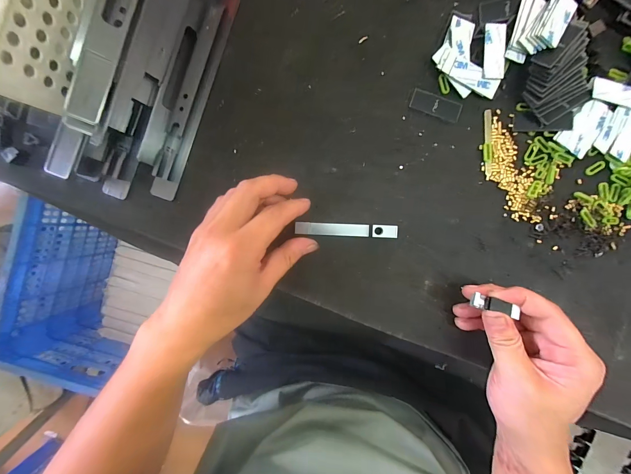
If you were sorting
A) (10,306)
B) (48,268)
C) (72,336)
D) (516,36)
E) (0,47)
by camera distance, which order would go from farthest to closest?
(72,336), (48,268), (10,306), (516,36), (0,47)

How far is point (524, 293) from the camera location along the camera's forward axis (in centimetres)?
22.6

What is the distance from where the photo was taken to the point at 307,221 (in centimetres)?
27.0

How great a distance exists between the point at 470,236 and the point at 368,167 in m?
0.127

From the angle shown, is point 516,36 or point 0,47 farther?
point 516,36

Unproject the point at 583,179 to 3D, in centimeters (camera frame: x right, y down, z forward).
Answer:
(27.0, -5.7, 27.1)

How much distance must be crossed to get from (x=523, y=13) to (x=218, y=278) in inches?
14.31

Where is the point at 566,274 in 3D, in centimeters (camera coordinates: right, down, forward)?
(25.4, 3.8, 27.2)

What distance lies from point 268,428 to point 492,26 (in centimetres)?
48.3

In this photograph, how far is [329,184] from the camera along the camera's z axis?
27.2 cm

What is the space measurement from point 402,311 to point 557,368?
0.402ft

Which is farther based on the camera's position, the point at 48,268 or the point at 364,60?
the point at 48,268

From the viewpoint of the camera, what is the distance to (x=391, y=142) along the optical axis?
272mm

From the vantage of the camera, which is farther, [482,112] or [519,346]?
[482,112]

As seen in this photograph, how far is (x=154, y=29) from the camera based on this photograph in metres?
0.226

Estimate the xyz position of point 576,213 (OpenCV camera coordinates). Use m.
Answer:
(0.262, -0.024, 0.271)

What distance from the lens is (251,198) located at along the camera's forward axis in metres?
0.222

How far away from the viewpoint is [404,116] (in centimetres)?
27.1

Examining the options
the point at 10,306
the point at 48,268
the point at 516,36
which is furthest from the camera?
the point at 48,268

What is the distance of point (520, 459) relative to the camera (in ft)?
0.759

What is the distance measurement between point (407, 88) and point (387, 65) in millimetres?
30

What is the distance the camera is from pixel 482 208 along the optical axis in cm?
27.5

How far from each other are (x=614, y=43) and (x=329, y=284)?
0.368m
